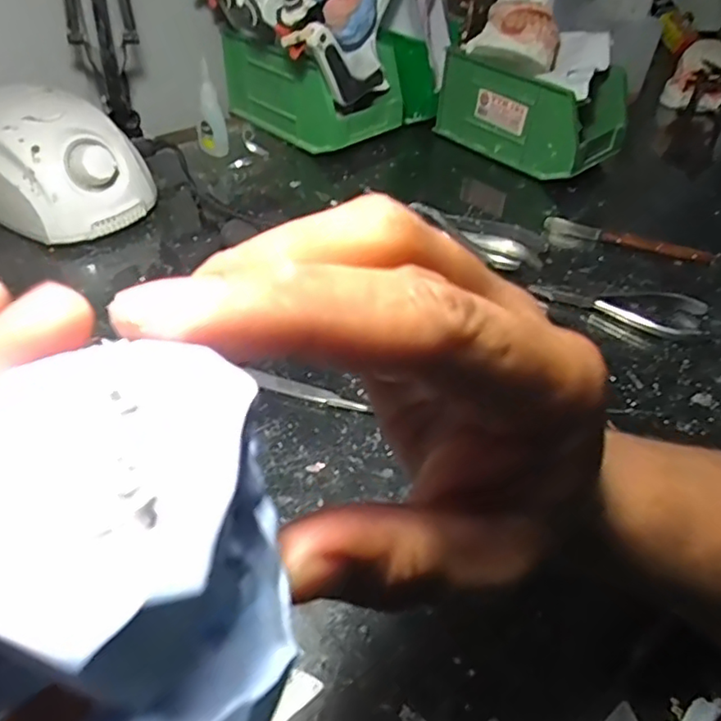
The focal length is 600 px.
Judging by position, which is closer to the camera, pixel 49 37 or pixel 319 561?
pixel 319 561

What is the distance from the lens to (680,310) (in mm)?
444

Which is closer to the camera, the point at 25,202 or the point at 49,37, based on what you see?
the point at 25,202

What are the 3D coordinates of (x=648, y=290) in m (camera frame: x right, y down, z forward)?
(0.223, -0.054, 0.465)

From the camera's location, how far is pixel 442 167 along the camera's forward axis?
2.014ft

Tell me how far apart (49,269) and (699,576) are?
44.4cm

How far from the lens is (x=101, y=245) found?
46.9cm

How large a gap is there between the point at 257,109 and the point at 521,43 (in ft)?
0.898

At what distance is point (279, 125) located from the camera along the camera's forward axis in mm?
623

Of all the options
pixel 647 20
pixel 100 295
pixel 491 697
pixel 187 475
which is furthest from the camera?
pixel 647 20

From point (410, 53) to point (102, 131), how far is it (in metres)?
0.332

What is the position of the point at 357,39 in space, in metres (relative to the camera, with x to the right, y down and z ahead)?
(-0.003, -0.305, 0.571)

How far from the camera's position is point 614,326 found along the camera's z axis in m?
0.435

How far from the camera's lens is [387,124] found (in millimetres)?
608

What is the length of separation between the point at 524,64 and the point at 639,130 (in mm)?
337

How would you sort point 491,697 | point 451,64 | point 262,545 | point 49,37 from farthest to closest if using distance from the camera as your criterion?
point 451,64, point 49,37, point 491,697, point 262,545

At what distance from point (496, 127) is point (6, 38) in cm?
46.1

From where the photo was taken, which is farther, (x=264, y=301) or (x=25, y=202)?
(x=25, y=202)

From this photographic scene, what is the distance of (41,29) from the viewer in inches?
21.07

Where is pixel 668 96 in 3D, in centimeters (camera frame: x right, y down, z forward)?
(39.7, -34.0, 77.3)

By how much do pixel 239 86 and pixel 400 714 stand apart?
61.0 cm

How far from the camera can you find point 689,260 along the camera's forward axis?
1.616ft

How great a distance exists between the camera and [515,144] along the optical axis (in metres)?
0.599
